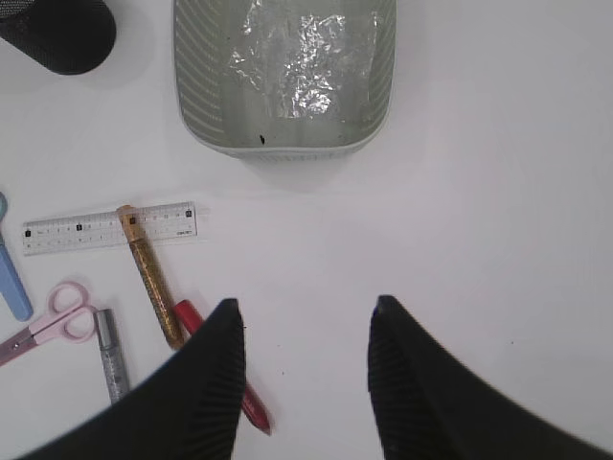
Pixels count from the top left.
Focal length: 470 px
Query: The pen holder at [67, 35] closer than 0.3 meters to the fingertips?
Result: No
